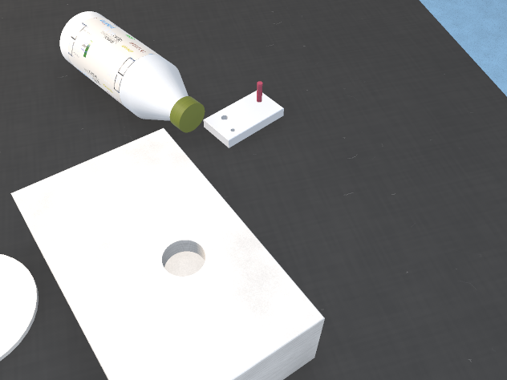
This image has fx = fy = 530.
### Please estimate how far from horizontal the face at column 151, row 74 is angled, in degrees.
29 degrees

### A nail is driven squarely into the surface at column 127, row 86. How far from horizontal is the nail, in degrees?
32 degrees

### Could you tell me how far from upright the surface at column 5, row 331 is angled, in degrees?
90 degrees

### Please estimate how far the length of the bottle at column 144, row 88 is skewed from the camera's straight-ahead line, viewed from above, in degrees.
46 degrees

